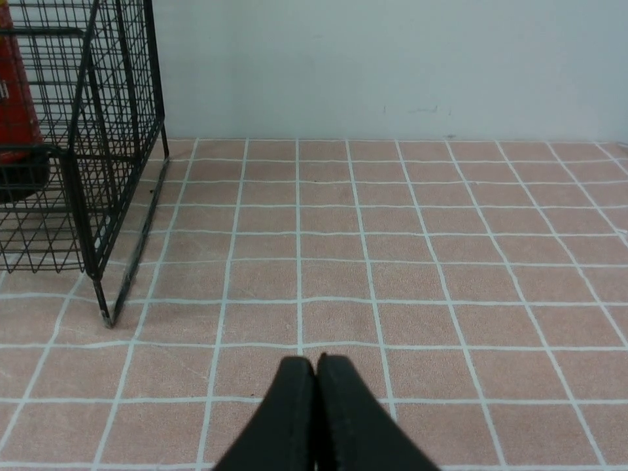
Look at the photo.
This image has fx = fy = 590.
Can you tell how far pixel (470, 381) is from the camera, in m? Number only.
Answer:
0.33
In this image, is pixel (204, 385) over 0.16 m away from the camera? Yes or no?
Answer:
Yes.
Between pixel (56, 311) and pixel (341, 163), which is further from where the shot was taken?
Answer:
pixel (341, 163)
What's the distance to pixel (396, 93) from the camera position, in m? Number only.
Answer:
0.57
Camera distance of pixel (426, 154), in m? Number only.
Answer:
0.57
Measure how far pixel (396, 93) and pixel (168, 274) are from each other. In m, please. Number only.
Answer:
0.29
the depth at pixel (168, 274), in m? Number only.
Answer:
0.41
